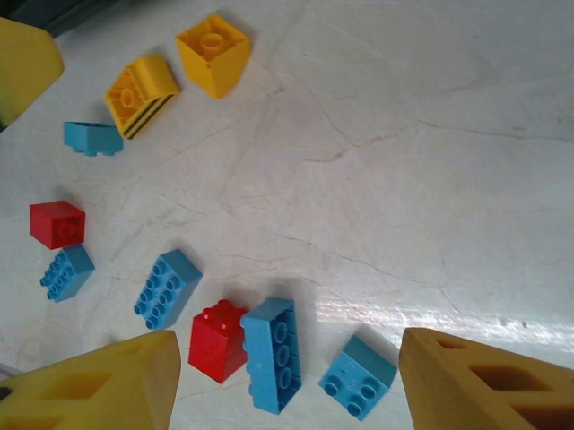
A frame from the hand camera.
(1) Measure the width of the small blue lego at (73, 268) from the image. I need it in cm. Round it.
Solution: 4
(2) Of the long blue lego at (270, 326) and the small blue lego at (73, 268), which one is farther from the camera?
Solution: small blue lego
